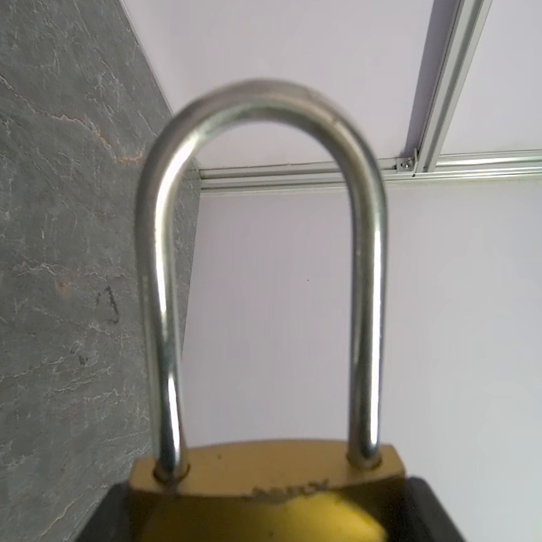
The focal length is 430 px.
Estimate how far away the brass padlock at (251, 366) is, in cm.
8.3
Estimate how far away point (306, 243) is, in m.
0.738
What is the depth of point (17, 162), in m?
0.304
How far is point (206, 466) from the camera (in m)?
0.085
